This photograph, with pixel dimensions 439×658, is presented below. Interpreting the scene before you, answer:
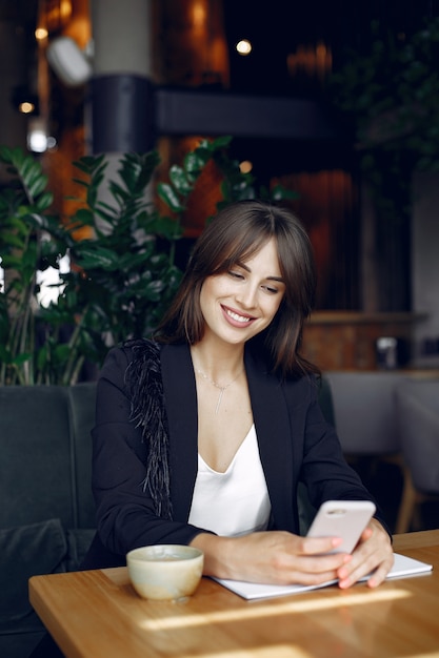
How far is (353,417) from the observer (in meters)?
4.58

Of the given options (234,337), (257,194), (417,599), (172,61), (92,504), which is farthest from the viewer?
(172,61)

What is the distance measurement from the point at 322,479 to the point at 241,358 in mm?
354

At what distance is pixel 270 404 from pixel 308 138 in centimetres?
502

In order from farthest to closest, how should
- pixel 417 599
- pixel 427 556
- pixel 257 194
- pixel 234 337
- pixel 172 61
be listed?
pixel 172 61
pixel 257 194
pixel 234 337
pixel 427 556
pixel 417 599

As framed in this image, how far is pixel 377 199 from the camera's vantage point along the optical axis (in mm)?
6703

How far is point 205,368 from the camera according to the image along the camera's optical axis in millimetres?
1898

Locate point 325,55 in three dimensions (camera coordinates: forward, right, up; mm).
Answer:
(7609, 982, 2532)

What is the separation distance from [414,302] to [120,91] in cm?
378

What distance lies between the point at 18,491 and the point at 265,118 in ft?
15.7

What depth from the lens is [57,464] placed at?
2258 millimetres

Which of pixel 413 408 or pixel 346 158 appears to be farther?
pixel 346 158

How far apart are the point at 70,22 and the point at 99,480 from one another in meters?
8.79

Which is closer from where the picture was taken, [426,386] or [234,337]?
[234,337]

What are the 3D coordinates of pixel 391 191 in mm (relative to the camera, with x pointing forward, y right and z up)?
(6523, 1358, 1087)

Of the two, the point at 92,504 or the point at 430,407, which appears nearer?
the point at 92,504

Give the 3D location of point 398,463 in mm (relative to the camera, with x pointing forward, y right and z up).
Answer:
(4719, 1025, -768)

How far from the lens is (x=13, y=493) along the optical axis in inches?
86.0

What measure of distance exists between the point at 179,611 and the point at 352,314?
6.61 m

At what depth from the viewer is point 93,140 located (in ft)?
19.2

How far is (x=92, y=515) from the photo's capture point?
230 cm

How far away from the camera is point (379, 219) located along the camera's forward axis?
816cm

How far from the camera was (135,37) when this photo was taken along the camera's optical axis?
5.73 metres
